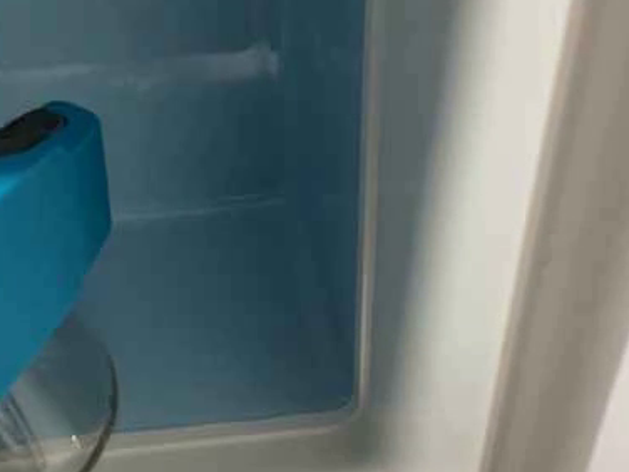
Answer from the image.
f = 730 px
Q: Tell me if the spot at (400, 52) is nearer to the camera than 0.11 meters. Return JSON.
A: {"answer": false}
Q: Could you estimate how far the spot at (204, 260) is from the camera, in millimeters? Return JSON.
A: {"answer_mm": 296}
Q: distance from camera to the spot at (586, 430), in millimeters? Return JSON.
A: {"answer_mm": 116}
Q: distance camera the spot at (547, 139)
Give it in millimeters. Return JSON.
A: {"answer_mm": 94}
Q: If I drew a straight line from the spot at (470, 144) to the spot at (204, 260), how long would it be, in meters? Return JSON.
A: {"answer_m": 0.193}
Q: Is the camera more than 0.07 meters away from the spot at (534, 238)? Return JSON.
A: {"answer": true}
